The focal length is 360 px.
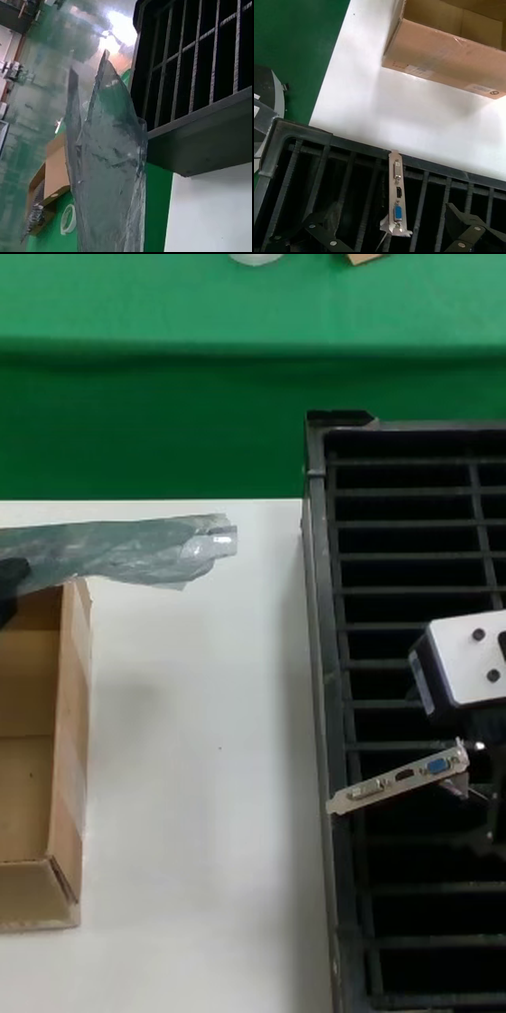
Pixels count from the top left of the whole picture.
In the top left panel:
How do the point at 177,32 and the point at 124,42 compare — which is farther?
the point at 124,42

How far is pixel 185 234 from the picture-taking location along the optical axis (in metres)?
0.613

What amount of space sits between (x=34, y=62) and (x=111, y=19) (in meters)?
3.383

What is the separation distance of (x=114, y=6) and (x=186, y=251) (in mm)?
3645

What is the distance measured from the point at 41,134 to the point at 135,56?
424.6 cm

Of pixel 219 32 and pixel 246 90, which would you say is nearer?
pixel 246 90

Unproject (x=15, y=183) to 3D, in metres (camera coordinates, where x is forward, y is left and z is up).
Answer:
(4.972, 1.598, -0.840)

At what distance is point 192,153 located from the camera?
1.847ft

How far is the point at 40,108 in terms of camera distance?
17.150ft

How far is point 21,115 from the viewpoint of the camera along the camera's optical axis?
6.263 metres

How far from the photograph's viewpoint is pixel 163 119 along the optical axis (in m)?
0.570

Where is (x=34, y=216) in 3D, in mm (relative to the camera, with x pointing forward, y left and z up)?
(1218, 323, -321)

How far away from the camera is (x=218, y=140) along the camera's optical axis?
0.515 meters

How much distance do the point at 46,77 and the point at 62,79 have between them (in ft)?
3.046

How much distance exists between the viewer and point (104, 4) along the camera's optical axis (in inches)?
166.08

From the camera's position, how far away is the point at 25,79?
700.8 cm

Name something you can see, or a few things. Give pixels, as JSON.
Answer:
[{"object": "bag", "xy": [107, 168]}]

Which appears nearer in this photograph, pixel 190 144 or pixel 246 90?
pixel 246 90
